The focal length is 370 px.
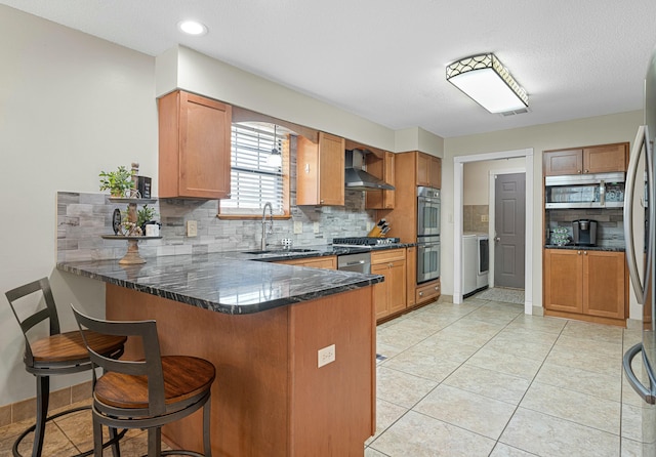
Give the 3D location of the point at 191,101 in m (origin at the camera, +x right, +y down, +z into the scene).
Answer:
(-1.04, -0.96, 2.78)

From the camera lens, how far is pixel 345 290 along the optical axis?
1.54m

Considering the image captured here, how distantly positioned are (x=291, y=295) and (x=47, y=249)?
1.96 meters

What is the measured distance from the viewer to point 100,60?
2.60 m

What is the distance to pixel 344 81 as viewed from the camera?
3.42 metres

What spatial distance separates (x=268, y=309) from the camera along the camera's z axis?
4.30ft

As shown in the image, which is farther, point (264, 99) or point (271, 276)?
point (264, 99)

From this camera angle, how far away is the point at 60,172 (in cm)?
240

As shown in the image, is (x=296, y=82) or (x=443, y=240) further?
(x=443, y=240)

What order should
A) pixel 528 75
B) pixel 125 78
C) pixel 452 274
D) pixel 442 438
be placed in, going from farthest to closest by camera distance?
pixel 452 274, pixel 528 75, pixel 125 78, pixel 442 438

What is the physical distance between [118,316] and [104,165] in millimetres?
1066

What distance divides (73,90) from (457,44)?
2706mm

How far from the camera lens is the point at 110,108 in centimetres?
265

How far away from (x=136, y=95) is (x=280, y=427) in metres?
2.60

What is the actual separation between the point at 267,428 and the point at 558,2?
2.77 m

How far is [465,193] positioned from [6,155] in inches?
266

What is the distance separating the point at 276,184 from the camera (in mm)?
4027

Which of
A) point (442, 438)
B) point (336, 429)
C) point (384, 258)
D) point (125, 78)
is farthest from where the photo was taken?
point (384, 258)

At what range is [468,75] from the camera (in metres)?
3.01

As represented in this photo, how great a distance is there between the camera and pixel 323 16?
7.70ft

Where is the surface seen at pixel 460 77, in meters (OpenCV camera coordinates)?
(1.10, -1.25, 3.05)

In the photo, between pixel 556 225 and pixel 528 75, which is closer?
pixel 528 75

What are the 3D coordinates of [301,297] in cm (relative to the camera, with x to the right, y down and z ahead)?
(-9, 25, 132)
